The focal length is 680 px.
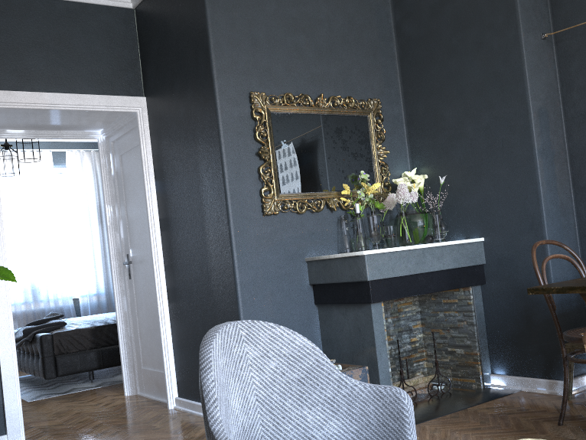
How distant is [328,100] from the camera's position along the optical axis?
454 centimetres

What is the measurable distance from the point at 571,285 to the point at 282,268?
1892 mm

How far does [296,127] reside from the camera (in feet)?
14.4

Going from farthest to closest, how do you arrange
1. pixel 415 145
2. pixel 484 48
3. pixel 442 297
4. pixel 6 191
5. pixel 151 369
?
pixel 6 191
pixel 151 369
pixel 415 145
pixel 442 297
pixel 484 48

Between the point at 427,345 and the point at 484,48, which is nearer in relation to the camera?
the point at 484,48

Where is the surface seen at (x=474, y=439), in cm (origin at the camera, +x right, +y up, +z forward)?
(88, -106, 321)

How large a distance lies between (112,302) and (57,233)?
45.9 inches

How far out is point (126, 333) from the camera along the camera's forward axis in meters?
5.74

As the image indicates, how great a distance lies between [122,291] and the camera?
576 centimetres

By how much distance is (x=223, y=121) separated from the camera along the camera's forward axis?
4128 mm

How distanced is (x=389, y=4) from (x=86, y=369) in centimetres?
418

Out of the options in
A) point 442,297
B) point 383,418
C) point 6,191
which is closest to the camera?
point 383,418

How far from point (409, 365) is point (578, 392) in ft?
3.78

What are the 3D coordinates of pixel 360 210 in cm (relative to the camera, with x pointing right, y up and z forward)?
(46, 6, 461)

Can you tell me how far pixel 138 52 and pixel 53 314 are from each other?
315 centimetres

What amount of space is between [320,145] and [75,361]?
11.0ft

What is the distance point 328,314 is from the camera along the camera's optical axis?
4238mm

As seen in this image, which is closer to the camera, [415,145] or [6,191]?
[415,145]

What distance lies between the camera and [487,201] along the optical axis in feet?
14.1

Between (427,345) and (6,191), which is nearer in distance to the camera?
(427,345)

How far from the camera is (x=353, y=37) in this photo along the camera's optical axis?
4.75 m

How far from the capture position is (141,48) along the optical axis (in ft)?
16.6

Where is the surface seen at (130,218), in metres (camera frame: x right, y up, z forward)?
(-1.32, 0.01, 5.60)
